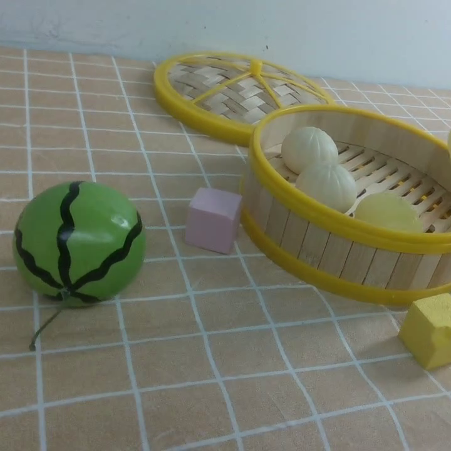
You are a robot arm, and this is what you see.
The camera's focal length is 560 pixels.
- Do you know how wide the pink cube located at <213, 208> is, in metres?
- Somewhere near 0.038 m.
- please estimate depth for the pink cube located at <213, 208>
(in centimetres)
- Roughly 42.2 cm from the viewpoint.
